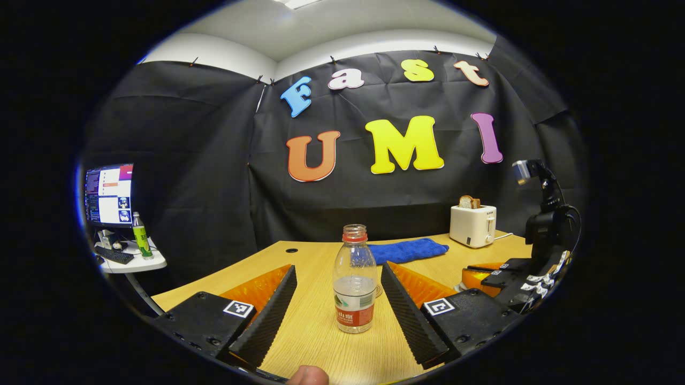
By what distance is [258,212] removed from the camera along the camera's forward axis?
2.508 ft

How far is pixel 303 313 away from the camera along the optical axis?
227 millimetres

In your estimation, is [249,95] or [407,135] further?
[249,95]

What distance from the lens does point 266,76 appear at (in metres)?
0.99

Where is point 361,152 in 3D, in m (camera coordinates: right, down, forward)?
(0.084, -0.204, 0.696)

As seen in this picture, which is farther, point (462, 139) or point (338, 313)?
point (462, 139)

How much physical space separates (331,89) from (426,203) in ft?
2.73

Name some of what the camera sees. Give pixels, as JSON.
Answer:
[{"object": "water bottle", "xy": [354, 280]}, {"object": "table", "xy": [316, 342]}]

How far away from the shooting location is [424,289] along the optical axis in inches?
3.45

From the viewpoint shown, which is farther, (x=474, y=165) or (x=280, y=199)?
(x=280, y=199)

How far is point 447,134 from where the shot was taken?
585 mm

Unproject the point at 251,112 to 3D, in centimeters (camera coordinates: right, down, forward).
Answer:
(-58.1, -60.0, 85.2)

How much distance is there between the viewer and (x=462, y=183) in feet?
1.86

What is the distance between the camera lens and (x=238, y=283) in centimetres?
30.7

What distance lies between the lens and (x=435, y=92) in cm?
59.2

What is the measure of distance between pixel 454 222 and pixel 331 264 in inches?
17.96

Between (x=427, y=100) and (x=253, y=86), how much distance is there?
115.8cm

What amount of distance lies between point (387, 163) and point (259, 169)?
24.13 inches
